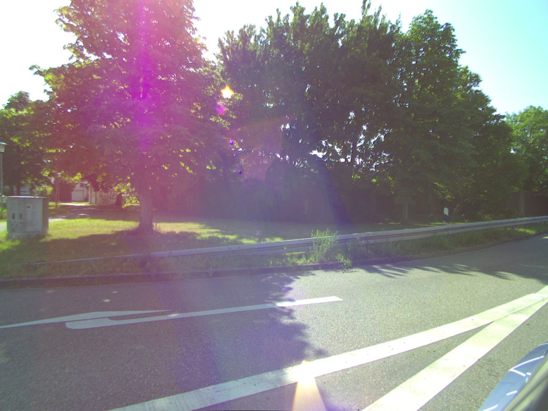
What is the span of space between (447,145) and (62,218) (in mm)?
20613

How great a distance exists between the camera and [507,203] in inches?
1092

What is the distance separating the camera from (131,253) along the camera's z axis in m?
7.93

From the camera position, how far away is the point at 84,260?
6779mm

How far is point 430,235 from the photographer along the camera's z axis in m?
11.1

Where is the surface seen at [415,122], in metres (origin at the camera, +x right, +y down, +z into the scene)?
(7.18, -4.07, 17.91)

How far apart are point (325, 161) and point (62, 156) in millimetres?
12399

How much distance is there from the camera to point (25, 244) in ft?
29.2

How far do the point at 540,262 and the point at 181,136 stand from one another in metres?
10.0

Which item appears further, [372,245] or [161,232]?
[161,232]

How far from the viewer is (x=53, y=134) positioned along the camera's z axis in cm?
983

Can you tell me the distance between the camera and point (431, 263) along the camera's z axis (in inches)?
357

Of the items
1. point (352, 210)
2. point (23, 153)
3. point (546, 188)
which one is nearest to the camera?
point (352, 210)

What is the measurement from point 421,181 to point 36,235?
20.3m

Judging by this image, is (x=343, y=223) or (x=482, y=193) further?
(x=482, y=193)

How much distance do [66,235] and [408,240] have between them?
11.0 meters

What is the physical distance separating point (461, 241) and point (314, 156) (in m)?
8.03

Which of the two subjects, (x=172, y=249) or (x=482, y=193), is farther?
(x=482, y=193)

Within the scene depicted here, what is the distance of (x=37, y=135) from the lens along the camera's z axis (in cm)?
987

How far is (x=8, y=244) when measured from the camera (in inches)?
349

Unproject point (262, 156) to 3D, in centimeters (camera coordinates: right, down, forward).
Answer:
(-83, -326, 2334)

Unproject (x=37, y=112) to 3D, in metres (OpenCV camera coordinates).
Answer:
(-6.74, -2.57, 9.19)

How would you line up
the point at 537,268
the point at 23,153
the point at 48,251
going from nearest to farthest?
the point at 48,251 < the point at 537,268 < the point at 23,153
